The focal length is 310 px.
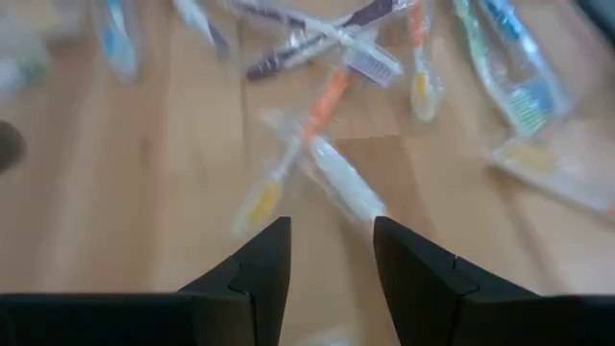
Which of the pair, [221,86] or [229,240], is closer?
[229,240]

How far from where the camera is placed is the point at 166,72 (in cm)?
19.4

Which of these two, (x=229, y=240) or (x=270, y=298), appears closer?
(x=270, y=298)

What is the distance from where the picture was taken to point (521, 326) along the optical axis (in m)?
0.044

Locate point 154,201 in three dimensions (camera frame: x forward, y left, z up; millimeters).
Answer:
(156, 78, -13)

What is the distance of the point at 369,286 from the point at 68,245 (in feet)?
0.462

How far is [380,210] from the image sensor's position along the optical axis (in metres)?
0.156

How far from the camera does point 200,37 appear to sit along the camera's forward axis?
210 mm

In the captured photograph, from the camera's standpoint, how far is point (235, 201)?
6.25 inches

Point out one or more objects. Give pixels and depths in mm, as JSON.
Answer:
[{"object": "orange-and-white toothbrush", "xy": [328, 100], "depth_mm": 193}]

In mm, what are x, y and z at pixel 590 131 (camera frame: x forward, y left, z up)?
(198, -181, 29)

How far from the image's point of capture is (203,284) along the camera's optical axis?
5.9 cm

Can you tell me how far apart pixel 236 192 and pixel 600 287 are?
0.187m

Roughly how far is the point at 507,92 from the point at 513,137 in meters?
0.038

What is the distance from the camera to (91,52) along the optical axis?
19.7 centimetres

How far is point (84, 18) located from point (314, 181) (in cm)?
19.7

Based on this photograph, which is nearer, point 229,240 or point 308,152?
point 229,240

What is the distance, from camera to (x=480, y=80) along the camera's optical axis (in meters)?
0.210
